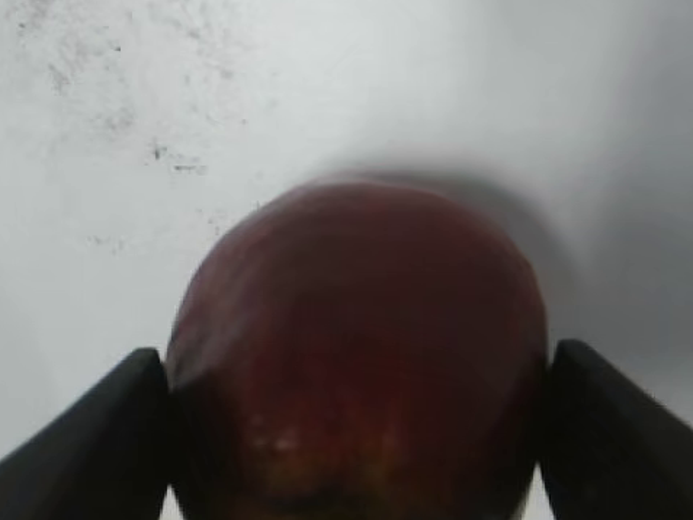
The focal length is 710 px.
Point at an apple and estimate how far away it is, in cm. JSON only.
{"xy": [358, 429], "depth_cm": 9.8}
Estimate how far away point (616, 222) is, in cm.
15.7
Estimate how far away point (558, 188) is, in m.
0.156
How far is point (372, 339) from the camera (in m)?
0.103
